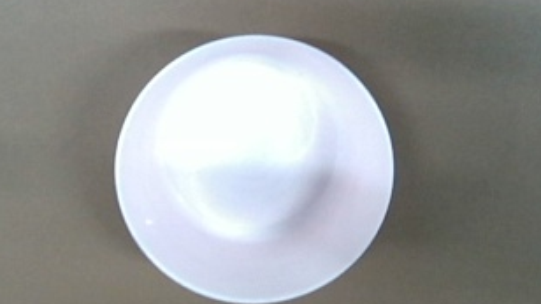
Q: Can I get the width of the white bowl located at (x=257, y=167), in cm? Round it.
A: 12 cm
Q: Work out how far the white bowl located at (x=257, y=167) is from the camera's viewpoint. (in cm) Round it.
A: 33 cm
